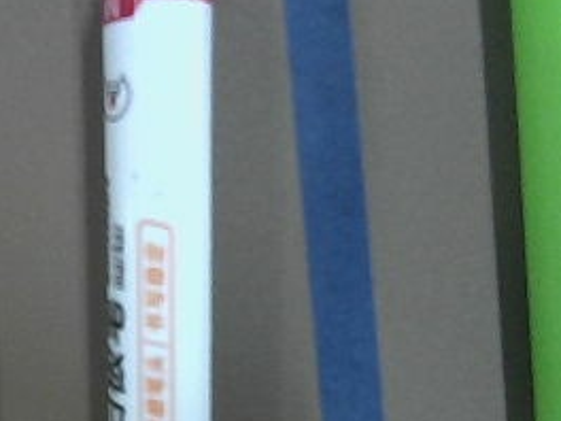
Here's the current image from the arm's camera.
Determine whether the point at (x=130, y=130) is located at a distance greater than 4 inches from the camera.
Yes

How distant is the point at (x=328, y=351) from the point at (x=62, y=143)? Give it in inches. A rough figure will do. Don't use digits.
Two inches

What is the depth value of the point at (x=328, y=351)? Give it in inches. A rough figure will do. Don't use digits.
Six inches

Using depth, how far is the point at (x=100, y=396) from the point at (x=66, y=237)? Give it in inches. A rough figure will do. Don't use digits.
One inch

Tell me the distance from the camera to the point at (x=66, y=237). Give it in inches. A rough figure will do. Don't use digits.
Six inches

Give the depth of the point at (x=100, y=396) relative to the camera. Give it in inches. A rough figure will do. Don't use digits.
Six inches

